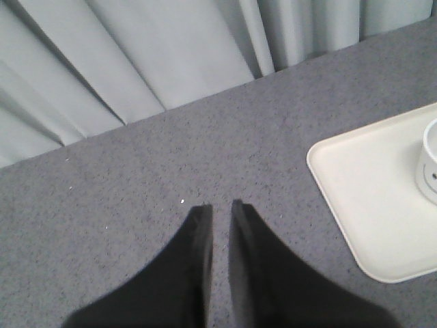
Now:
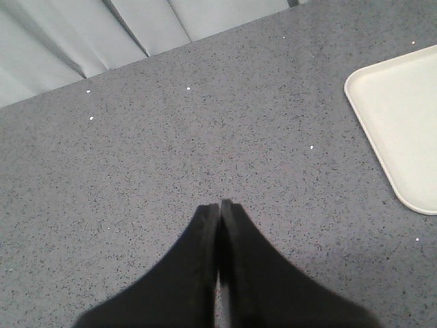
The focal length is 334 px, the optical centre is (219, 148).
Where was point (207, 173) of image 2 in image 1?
hidden
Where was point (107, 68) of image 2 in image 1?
[85, 136]
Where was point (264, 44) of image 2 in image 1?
[234, 114]
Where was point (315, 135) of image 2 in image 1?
[284, 204]
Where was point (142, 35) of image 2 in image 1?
[119, 106]
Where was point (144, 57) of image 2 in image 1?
[121, 125]
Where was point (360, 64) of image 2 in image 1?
[320, 136]
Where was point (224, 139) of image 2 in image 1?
hidden
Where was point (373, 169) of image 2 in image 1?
[337, 237]
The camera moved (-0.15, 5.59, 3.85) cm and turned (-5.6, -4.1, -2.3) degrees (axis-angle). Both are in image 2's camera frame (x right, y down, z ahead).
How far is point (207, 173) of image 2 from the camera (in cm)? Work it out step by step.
Match in image 1: hidden, so can't triangulate
Depth ≈ 46.7 cm
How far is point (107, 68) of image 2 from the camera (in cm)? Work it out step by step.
Match in image 1: (85, 136)
Lens distortion: small
With the camera's turn undone = (85, 136) rotated by (5.6, 4.1, 2.3) degrees = (112, 99)
Parallax in y = 99 − 68 = 31 px
Pixels from centre = 99 − 148 = -49 px
Depth = (focal length × move down − pixels from centre × move ahead) ÷ parallax = (334 × 5.59 − (-49) × 3.85) ÷ 31 = (1867.06 − (-188.65)) ÷ 31 = 2055.71 ÷ 31 = 66.3 cm
